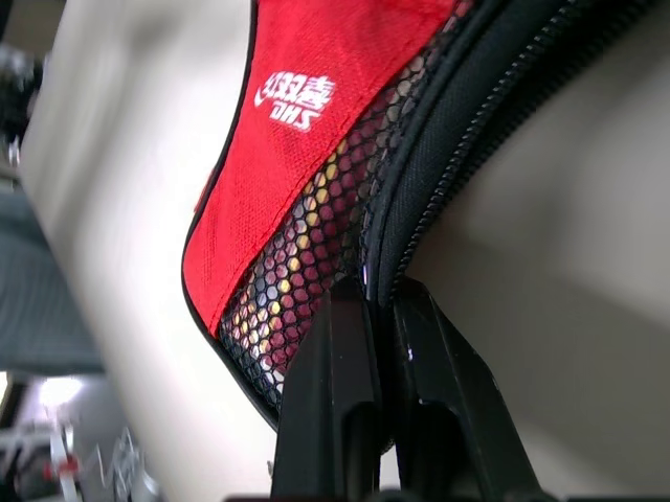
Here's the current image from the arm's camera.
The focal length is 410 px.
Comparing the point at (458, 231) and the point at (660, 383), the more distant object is the point at (458, 231).
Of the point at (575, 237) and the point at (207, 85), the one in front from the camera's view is the point at (575, 237).
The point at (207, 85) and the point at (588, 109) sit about 6.8 inches from each other.
